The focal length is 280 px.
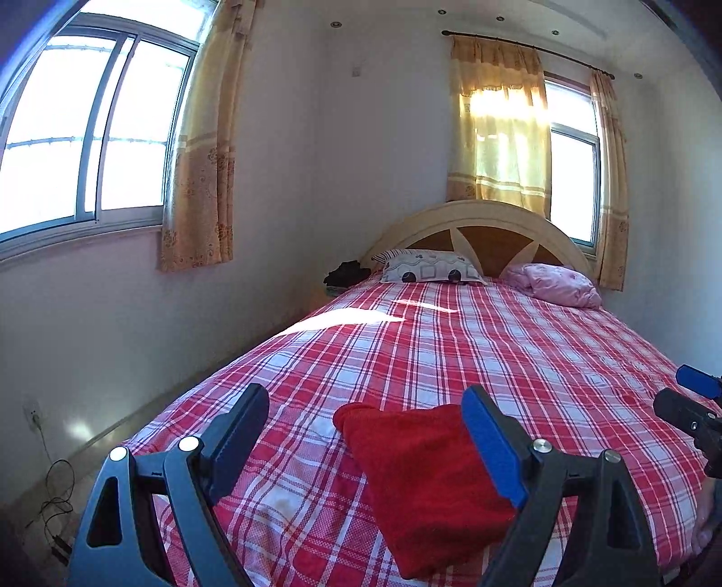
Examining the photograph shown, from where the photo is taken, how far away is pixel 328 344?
70.3cm

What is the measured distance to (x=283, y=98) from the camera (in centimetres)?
147.2

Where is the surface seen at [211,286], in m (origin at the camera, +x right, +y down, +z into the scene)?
(-0.821, -0.131, 1.333)

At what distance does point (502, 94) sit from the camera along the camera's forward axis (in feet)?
4.55

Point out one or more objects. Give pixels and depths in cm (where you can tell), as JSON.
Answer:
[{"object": "red-and-white plaid cover", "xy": [451, 361], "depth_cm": 65.0}, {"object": "folded red knit garment", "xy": [420, 474], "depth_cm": 27.4}, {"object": "pink pillow", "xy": [560, 285], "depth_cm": 129.3}, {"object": "curved headboard", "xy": [488, 230], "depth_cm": 175.1}, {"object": "cable", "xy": [50, 501]}, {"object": "patterned pillow", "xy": [429, 271], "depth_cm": 148.7}]

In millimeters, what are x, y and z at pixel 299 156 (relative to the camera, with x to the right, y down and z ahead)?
(-486, -1171, 1841)

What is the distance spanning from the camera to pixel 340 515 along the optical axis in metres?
0.26

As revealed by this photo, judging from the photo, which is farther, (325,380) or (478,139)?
(478,139)

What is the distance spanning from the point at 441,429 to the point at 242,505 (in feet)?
0.92

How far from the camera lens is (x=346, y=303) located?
1.09 meters

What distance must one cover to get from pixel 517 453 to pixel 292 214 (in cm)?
210.2

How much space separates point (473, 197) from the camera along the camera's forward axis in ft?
5.72

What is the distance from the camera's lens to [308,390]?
1.649ft

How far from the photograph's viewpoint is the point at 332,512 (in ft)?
0.86

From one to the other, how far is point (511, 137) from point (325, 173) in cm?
148.7

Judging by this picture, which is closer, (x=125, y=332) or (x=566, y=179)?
(x=125, y=332)

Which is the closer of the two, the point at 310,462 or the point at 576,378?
the point at 310,462

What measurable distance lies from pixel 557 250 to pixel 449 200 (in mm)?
876
